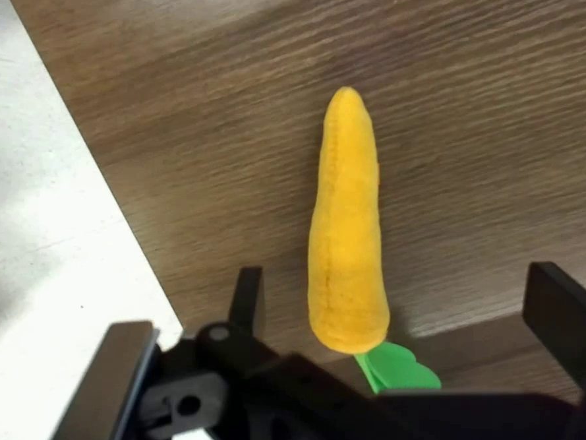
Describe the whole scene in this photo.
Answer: A yellow-orange plush carrot with a green top lies on a brown wood-grain surface. Black gripper parts show along the bottom and lower right of the picture, and a white surface fills the left side.
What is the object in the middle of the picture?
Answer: A plush toy carrot
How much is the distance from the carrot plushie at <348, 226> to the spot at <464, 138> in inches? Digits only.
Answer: 2.8
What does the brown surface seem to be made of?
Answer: It looks like wood or a wood-grain laminate.
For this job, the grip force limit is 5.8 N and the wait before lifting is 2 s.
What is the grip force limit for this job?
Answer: 5.8 N
